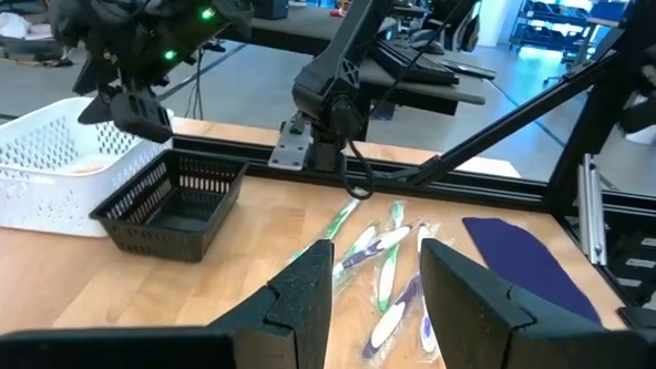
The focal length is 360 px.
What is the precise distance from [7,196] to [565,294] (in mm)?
586

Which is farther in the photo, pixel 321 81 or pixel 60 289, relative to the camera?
pixel 321 81

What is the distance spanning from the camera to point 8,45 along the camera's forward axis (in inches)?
138.25

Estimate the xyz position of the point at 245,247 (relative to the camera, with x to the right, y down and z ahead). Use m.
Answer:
(-0.092, 0.070, 0.402)

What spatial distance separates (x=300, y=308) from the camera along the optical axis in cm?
6.5

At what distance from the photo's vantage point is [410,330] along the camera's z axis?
1.067 feet

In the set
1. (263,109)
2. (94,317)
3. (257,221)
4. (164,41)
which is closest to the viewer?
(94,317)

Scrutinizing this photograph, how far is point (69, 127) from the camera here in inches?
19.24

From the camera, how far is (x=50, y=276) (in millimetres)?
340

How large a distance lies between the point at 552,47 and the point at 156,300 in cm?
537.3

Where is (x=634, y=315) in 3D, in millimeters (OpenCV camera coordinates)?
(320, 137, 358)

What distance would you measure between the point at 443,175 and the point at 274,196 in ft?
0.80

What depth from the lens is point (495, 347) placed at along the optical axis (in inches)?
2.45

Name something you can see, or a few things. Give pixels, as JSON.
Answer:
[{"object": "black mesh bin", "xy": [172, 202]}]

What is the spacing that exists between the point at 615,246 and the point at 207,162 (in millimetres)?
615

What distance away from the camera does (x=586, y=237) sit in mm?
456

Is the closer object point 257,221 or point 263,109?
point 257,221

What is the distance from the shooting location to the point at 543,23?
4.33m
